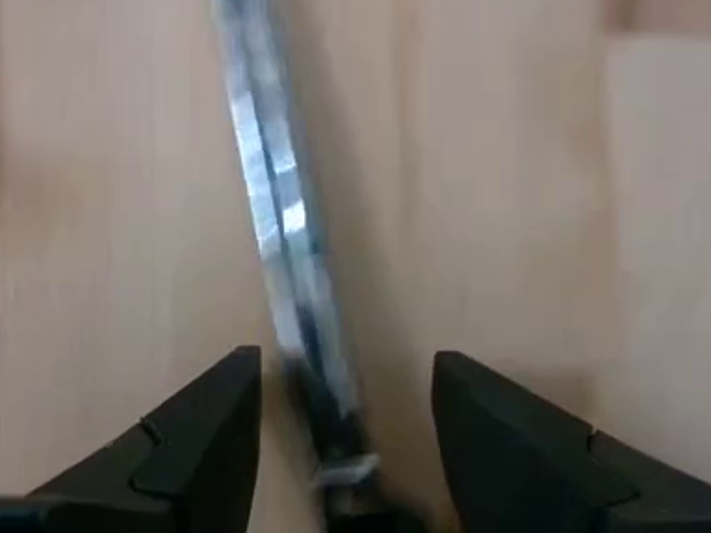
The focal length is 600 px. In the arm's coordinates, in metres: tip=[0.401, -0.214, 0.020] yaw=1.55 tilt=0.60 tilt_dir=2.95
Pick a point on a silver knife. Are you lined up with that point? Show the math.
Silver knife: at (277, 247)
Spot straight below the gripper: (350, 386)
Gap right in the image ~ -0.014 m
Gap up in the image ~ 0.026 m
Image right, in the arm's axes = (cos(yaw), sin(yaw)) = (cos(1.55), sin(1.55)) = (0.021, 1.000)
Image up, in the arm's axes = (-sin(yaw), cos(yaw)) = (-1.000, 0.021)
Move = gap right * image right + gap up * image up = -0.014 * (0.021, 1.000) + 0.026 * (-1.000, 0.021) = (-0.026, -0.013) m
Target = tip + move = (0.401, -0.214) + (-0.026, -0.013) = (0.375, -0.227) m
Distance to move = sqrt((-0.026)**2 + (-0.013)**2) = 0.029 m
Lined up (within 0.02 m)? 0.029 >= 0.02, so no
